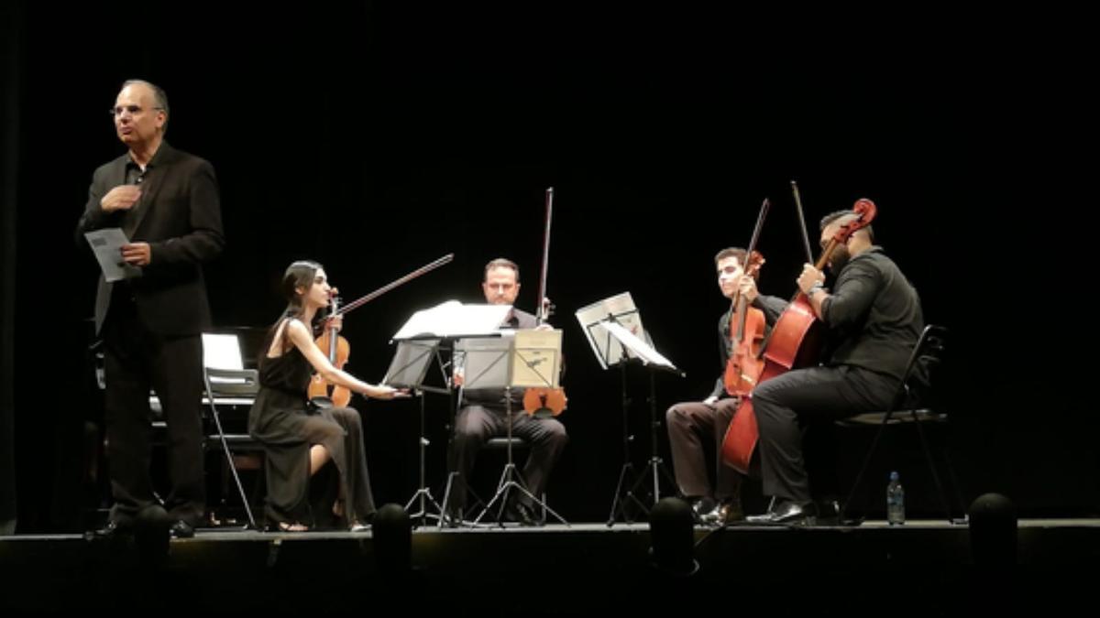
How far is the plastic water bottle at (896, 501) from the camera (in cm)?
564.8
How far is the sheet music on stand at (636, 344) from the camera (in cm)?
532.4
